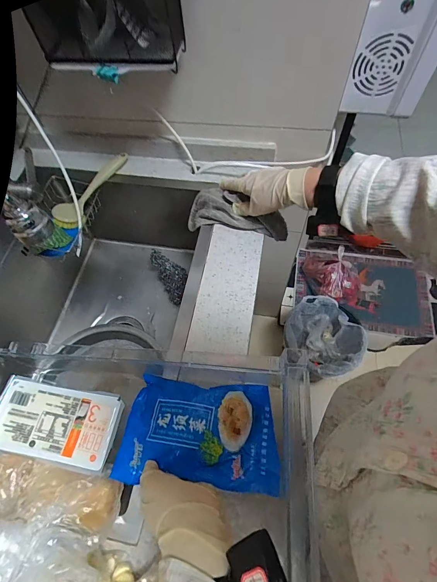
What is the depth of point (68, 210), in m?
0.632
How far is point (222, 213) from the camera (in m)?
0.560
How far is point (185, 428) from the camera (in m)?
0.374
